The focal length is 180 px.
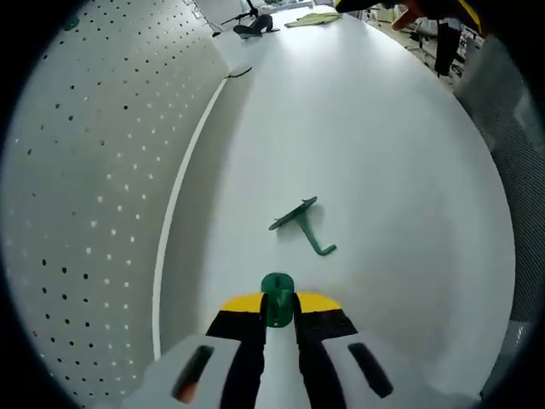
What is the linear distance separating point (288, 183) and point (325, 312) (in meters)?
0.117

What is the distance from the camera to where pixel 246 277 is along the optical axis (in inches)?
5.72

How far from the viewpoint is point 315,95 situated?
202 millimetres

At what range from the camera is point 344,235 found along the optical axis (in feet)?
0.433

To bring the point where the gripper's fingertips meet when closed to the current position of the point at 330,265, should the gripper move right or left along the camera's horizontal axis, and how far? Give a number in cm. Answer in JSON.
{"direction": "right", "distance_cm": 4.3}

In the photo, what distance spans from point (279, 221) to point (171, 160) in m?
0.175

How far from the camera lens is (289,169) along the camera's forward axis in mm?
170

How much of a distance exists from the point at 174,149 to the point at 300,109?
174 mm

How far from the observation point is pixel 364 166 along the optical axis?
14.6 centimetres

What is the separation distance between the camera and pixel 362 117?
0.166 metres

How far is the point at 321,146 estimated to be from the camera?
0.168 meters

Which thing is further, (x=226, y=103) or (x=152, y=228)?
(x=226, y=103)

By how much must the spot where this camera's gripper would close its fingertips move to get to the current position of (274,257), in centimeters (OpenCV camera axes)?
(0.0, -1.0, 2.0)

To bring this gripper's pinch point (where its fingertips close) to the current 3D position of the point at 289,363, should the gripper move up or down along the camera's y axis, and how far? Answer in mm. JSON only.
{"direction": "down", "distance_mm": 74}

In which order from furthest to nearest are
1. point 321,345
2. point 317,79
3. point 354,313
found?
1. point 317,79
2. point 354,313
3. point 321,345

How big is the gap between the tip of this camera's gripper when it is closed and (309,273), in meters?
0.028

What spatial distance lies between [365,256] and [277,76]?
30.5 cm

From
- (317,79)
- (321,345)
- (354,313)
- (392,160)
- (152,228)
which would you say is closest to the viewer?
(321,345)

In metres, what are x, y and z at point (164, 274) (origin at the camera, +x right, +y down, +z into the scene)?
(-0.135, 0.079, 0.176)

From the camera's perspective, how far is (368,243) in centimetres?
12.3

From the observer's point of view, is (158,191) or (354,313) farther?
(158,191)

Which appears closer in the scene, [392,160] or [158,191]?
[392,160]

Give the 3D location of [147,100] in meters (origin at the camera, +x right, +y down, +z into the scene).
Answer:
(-0.162, -0.135, 0.151)

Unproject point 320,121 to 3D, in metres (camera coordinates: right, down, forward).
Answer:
(0.049, -0.098, 0.181)

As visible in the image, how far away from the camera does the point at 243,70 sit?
0.312 m

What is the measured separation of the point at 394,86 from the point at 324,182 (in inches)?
7.65

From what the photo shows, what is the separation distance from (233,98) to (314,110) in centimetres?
15.9
